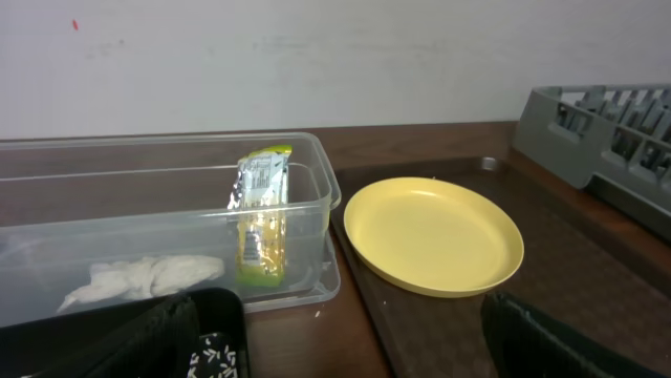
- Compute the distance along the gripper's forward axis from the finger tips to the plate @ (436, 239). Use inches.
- Roughly 9.2 inches ahead of the tips.
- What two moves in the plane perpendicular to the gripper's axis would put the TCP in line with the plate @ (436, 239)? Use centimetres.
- It's 10.6 centimetres to the right and 13.7 centimetres down in the gripper's frame.
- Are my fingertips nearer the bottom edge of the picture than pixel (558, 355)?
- No.
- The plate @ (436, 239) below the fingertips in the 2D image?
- No.
